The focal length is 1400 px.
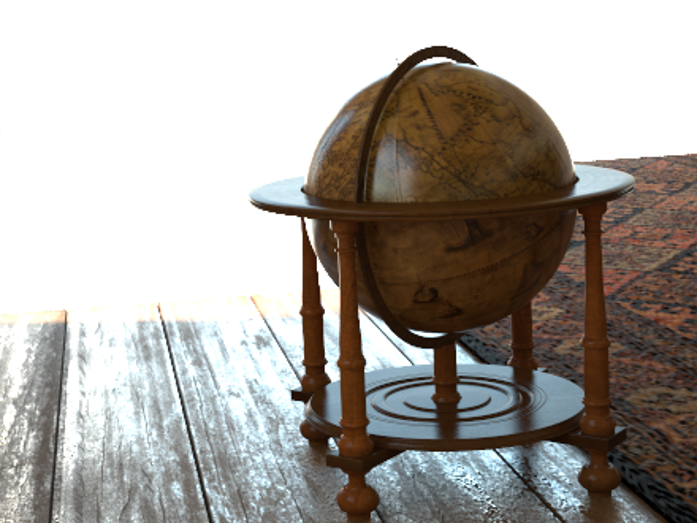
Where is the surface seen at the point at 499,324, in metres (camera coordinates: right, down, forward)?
(0.73, 0.30, 6.92)

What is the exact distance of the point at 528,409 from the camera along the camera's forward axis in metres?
4.71

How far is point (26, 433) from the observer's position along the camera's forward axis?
5468mm

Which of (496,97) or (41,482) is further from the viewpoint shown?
(41,482)

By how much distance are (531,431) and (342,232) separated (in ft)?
2.87

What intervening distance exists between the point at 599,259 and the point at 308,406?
1132 millimetres

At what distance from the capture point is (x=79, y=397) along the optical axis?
19.6 feet

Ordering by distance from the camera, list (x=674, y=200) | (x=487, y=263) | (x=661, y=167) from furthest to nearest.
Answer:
1. (x=661, y=167)
2. (x=674, y=200)
3. (x=487, y=263)

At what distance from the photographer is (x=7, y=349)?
22.6 ft

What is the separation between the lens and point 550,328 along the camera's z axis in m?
6.77

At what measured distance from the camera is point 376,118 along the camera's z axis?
14.4ft

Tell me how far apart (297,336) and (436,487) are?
2.30 m

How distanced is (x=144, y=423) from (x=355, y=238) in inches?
63.1

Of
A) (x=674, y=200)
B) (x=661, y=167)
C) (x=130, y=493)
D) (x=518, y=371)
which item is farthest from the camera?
(x=661, y=167)

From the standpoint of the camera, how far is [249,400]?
584 cm

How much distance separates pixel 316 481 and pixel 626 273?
12.1 ft

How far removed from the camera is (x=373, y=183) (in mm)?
4364

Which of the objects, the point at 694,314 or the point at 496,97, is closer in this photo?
the point at 496,97

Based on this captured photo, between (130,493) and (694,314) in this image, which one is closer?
(130,493)

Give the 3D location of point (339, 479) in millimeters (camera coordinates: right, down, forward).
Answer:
(-33, 736, 4823)

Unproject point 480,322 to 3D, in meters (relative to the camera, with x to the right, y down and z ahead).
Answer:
(0.42, 0.20, 4.61)

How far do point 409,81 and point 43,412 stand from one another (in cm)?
226

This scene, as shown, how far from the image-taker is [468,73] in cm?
453
